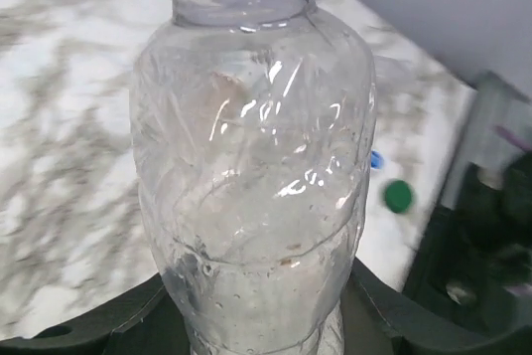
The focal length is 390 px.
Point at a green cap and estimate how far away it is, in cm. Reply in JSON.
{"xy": [397, 195], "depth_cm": 44.7}
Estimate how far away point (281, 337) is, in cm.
8.0
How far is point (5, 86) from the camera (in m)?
0.343
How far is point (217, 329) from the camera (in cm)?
7.7
